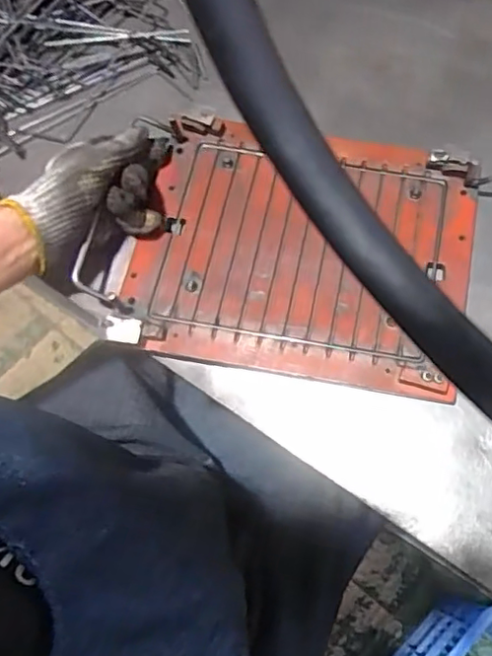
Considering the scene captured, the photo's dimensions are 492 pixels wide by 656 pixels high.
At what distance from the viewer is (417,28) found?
0.615 metres

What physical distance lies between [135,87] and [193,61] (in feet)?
0.222

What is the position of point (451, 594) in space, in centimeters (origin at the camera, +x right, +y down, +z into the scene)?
(37.9, 49.0, 103.0)

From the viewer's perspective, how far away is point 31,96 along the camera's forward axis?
63.0cm

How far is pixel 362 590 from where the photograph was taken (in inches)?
42.05

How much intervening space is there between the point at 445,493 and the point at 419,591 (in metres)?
0.707

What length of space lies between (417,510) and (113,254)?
1.145 feet

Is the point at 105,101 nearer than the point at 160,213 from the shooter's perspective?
No

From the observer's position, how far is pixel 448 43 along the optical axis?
1.978 ft

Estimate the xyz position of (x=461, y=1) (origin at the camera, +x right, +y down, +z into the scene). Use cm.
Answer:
(24.0, -36.2, 61.2)

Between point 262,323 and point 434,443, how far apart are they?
0.587 feet

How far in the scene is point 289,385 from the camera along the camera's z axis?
50.6cm

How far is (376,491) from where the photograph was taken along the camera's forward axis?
1.545 ft

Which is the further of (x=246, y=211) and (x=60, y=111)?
(x=60, y=111)

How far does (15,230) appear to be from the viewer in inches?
19.26

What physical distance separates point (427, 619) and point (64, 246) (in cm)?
89.0

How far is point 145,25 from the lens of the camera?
0.664 m

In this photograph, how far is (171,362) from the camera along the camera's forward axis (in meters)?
0.530

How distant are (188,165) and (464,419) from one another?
0.351 m

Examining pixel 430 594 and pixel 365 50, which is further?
pixel 430 594

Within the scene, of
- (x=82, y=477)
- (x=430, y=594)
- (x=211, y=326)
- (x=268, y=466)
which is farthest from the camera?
(x=430, y=594)

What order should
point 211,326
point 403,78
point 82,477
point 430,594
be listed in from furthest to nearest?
point 430,594, point 403,78, point 211,326, point 82,477

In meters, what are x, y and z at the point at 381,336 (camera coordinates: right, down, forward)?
(0.118, 0.008, 0.492)
